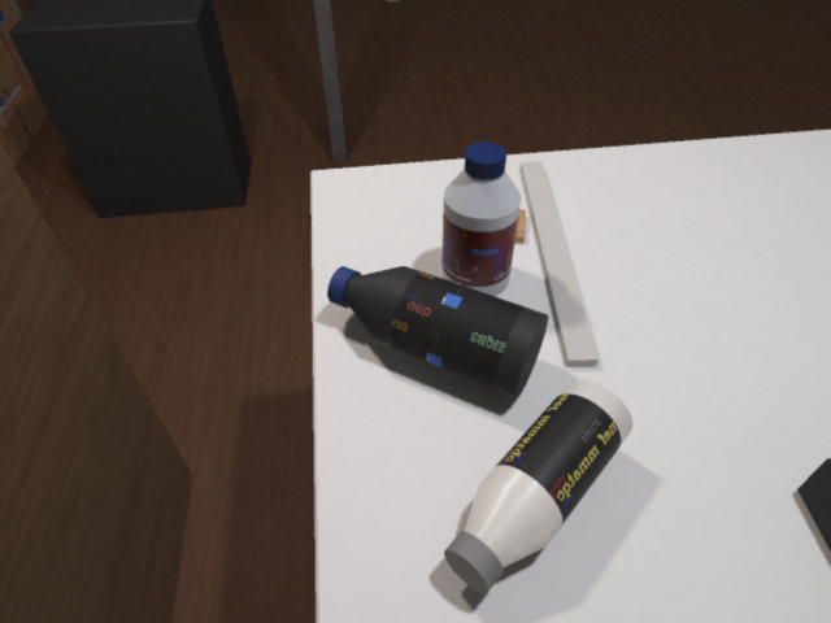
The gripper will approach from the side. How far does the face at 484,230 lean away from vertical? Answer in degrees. about 0°
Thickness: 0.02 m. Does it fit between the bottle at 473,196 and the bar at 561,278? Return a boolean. true
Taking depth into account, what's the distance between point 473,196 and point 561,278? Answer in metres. about 0.12 m
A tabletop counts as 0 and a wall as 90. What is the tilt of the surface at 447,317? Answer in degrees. about 31°
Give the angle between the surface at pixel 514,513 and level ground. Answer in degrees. about 26°
